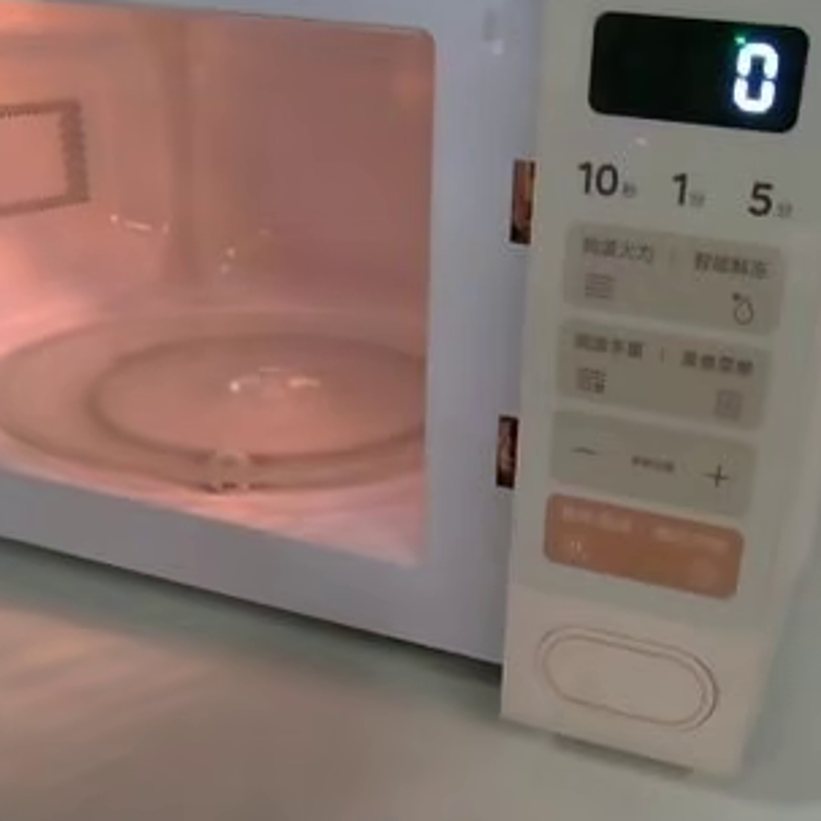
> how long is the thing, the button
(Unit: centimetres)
5.7 cm.
